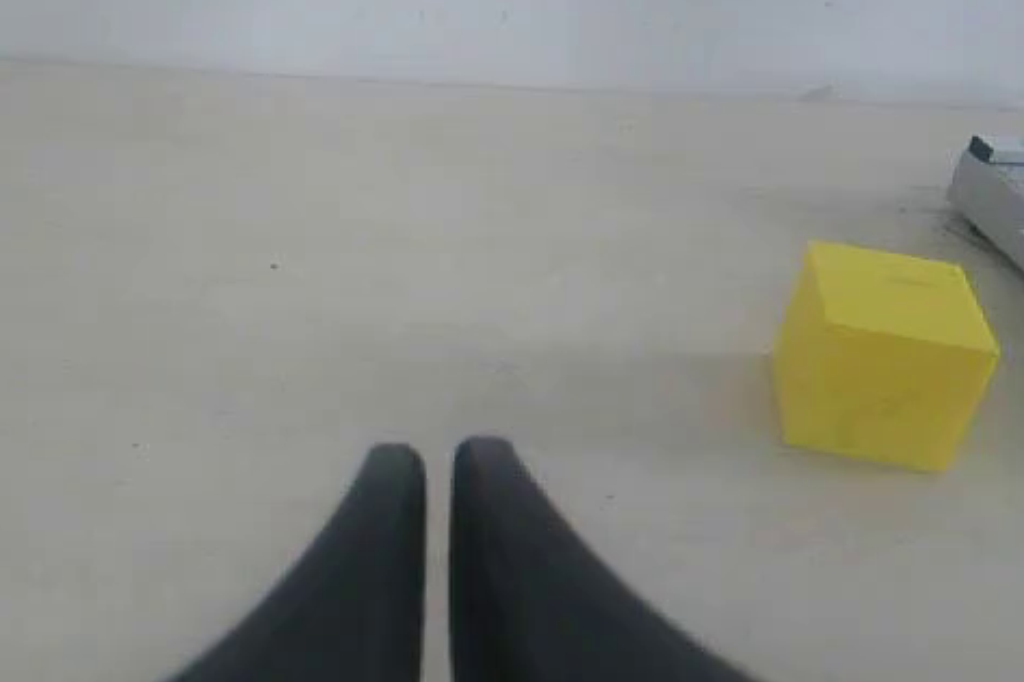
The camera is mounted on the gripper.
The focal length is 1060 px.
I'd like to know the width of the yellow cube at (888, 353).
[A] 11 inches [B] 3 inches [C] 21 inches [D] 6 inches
B
